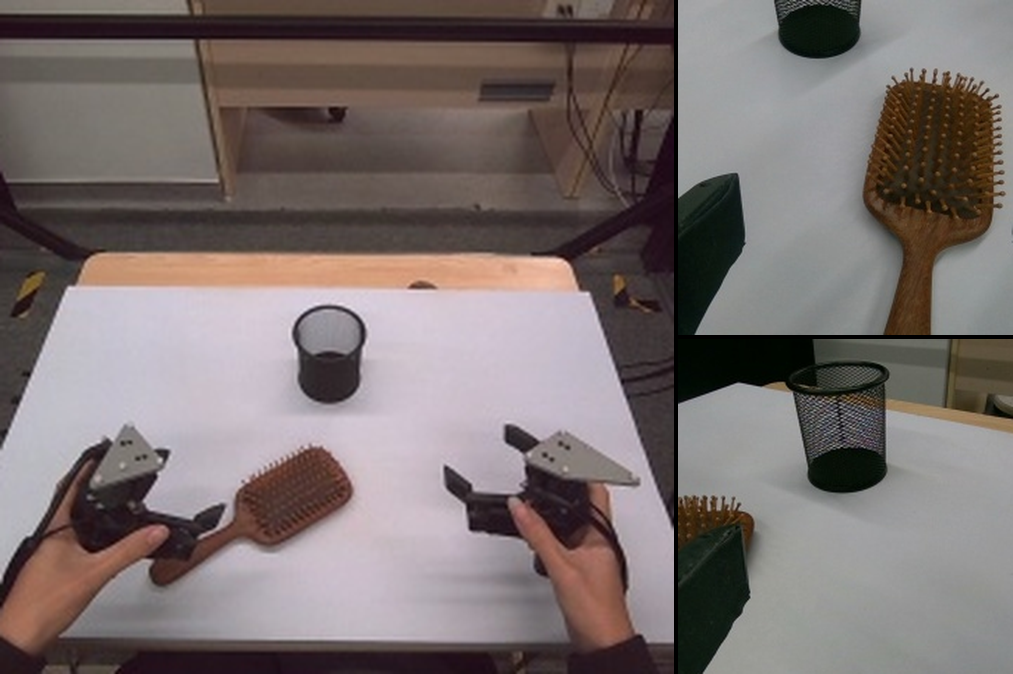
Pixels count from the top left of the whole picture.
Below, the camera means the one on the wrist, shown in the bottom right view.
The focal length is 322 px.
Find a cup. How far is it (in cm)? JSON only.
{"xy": [842, 424], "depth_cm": 26.5}
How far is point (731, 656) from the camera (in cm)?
18.1
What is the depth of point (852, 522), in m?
0.270
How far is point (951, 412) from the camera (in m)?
0.498
